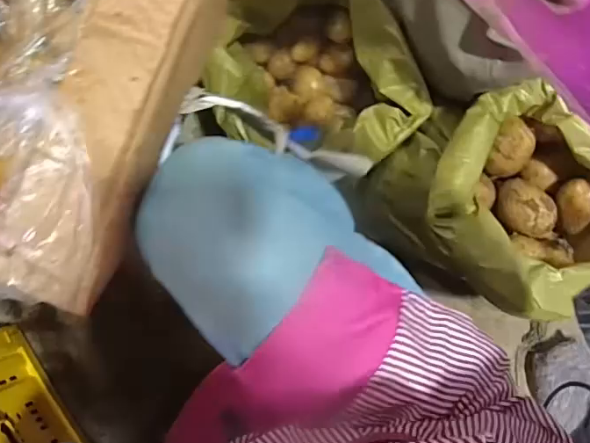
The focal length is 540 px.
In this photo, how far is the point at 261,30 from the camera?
0.77 meters

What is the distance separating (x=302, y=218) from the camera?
36.5 centimetres

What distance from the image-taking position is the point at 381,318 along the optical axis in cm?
37.9

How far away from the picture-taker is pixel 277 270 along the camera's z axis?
35.0 centimetres

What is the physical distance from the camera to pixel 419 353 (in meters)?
0.39

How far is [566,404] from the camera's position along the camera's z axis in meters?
0.78

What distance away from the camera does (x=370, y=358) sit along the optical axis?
0.38 metres

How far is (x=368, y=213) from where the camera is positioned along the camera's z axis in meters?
0.74

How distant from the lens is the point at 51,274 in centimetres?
32.3

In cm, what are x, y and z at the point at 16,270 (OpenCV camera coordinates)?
(-18.2, 2.8, 31.8)
